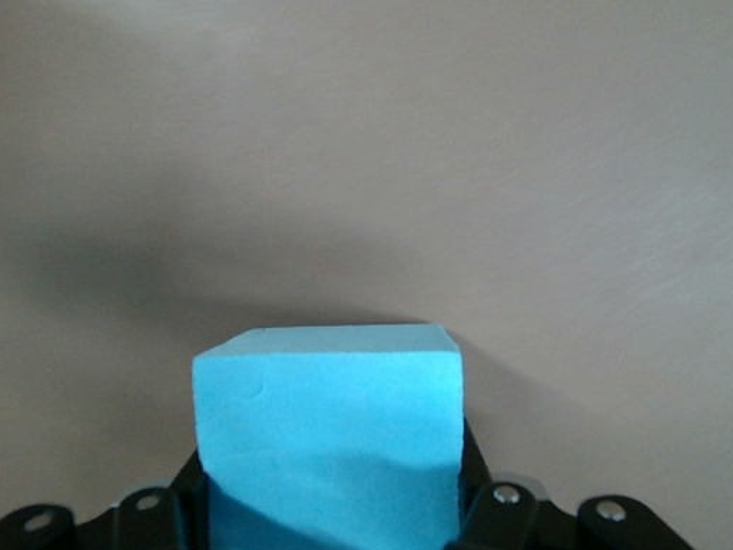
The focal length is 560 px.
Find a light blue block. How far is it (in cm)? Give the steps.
Location: (332, 426)
Opposite edges: (199, 452), (461, 452)
Span in pixels = 461 − 199 = 262 px
True span ≈ 5.7 cm
Distance = focal length × true span ÷ span in pixels = 560 × 5.7 ÷ 262 = 12.2 cm
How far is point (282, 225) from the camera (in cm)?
19.4
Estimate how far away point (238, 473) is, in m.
0.119
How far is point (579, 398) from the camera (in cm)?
18.2
